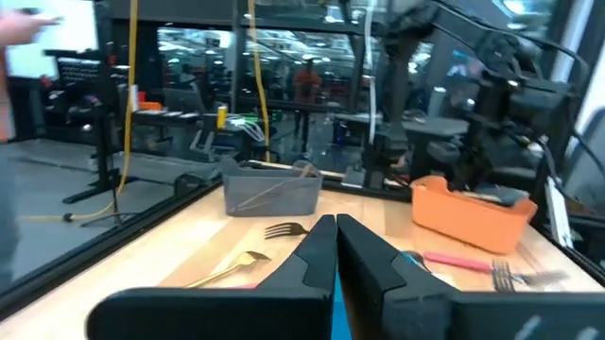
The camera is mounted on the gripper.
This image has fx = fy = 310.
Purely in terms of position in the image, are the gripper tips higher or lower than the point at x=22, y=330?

higher

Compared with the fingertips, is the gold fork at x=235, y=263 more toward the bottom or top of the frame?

bottom

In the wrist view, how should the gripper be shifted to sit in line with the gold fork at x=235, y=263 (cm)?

10.6 centimetres left; 20.3 centimetres down

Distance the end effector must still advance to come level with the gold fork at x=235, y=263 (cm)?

25.4 centimetres

